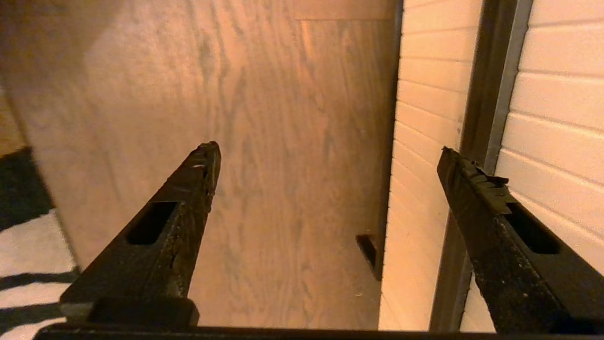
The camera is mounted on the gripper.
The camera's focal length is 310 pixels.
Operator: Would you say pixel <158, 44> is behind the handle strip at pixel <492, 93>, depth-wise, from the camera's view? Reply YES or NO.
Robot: YES
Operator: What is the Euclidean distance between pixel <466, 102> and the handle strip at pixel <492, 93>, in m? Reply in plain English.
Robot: Straight-line distance, pixel <466, 102> to the handle strip at pixel <492, 93>: 0.039 meters.
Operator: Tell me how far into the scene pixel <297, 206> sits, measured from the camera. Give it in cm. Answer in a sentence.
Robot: From the viewpoint of this photo, pixel <297, 206> is 48.7 centimeters away.
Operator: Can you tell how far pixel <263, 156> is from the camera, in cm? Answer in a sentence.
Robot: The range from the camera to pixel <263, 156> is 44.9 centimeters.
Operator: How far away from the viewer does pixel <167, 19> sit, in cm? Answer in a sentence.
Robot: The distance between the lens and pixel <167, 19> is 36.7 centimeters.
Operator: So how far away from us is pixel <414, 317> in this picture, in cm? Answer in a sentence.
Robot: The z-distance from the camera to pixel <414, 317> is 33.0 centimeters.
